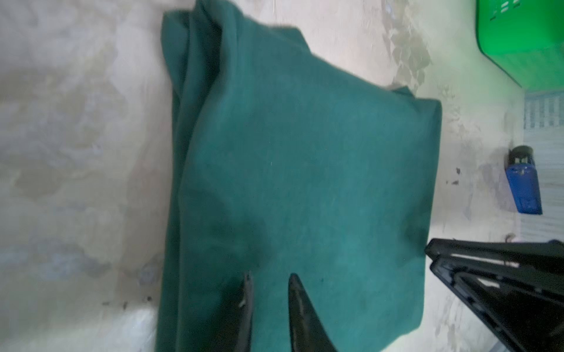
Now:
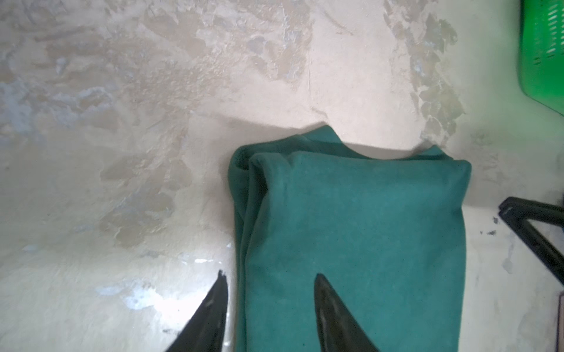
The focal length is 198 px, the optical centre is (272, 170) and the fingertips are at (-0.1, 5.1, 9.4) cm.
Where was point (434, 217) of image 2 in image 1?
[407, 151]
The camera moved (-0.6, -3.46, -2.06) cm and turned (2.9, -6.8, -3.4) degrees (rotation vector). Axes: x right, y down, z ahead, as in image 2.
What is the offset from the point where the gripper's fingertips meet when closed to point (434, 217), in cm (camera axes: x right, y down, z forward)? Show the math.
In image 1: (407, 151)
Lens distortion: small, but non-square pixels can throw off triangulation
Depth by eye ≈ 19.3 cm
Right of the camera ≈ 16.0 cm
Down from the camera ≈ 4.3 cm
Offset = (right, down, depth) − fingertips = (16.0, 4.3, 19.3) − (-0.1, 5.1, 9.4) = (16.1, -0.8, 9.9) cm
Between the fingers? no
